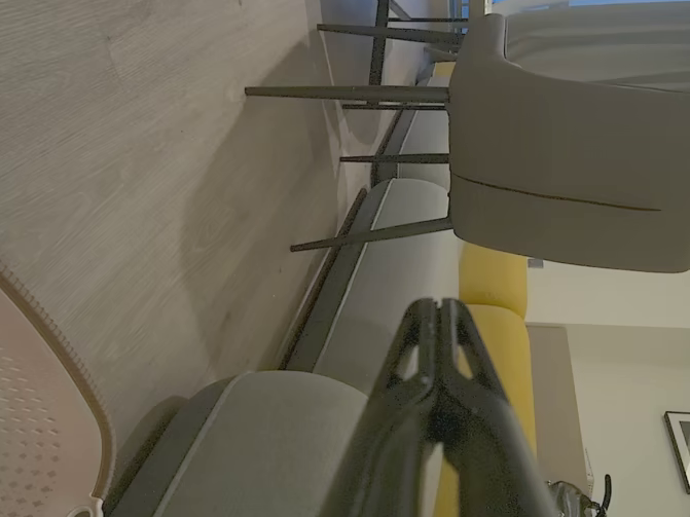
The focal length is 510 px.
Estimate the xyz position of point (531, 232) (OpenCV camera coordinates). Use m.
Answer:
(0.406, -0.058, 1.050)

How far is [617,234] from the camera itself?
0.950 metres

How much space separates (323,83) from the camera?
1.424 m

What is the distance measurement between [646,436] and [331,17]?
2.211m

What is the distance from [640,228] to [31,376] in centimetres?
96.8

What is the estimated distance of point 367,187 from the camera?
1944 mm

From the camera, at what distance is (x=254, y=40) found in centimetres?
105.8

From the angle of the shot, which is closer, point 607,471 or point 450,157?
point 450,157

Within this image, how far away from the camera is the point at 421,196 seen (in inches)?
69.09

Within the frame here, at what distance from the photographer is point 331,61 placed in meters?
1.485

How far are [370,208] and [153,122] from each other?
0.992 m

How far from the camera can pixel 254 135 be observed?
1.083 metres

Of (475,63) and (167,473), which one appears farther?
(475,63)

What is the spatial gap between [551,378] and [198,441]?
198.5 cm

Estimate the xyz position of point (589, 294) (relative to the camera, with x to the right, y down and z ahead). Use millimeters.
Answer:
(1355, 201, 2603)

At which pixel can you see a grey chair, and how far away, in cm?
(586,174), 89.7 cm

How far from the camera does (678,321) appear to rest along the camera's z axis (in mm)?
2332

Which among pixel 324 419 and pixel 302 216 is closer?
pixel 324 419
